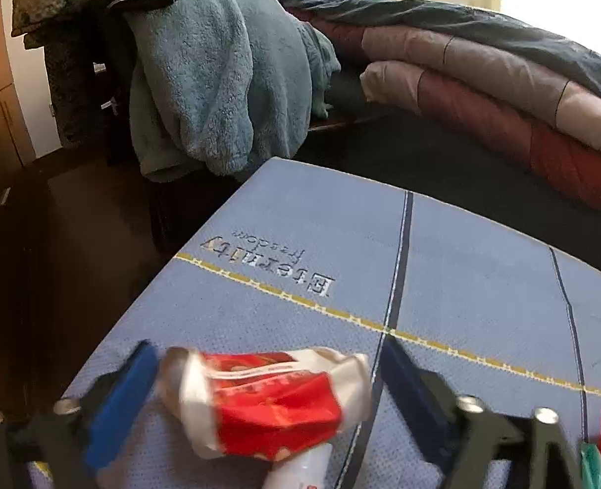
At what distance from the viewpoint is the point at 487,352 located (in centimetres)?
15.2

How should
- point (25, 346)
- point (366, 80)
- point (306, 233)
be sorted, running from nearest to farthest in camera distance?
1. point (306, 233)
2. point (366, 80)
3. point (25, 346)

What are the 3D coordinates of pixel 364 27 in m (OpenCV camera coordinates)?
(0.148, -0.461, 0.520)

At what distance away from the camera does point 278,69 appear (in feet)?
1.320

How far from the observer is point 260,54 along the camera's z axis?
0.376 metres

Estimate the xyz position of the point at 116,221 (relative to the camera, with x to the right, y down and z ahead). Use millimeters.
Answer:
(-751, -104, 1083)

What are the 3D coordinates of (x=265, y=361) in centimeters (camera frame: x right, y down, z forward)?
(-1.3, 4.4, 10.8)

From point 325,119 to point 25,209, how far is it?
1.403 m

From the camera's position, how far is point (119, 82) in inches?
13.58

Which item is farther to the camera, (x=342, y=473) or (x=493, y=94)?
(x=493, y=94)

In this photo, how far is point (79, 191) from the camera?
1240mm

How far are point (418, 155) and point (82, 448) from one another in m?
0.585

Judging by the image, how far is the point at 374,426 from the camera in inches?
4.78

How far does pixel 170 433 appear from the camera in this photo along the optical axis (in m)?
0.110

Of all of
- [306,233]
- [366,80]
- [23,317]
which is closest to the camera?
[306,233]

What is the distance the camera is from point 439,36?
40.2 cm

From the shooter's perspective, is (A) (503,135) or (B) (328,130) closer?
(A) (503,135)

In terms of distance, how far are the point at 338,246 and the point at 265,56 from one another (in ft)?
1.088

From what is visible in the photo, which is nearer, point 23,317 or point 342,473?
point 342,473

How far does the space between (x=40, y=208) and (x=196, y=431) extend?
5.517 feet

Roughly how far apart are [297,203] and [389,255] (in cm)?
8.5

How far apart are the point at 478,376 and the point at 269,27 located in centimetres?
49.2

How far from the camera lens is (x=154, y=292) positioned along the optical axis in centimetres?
16.9
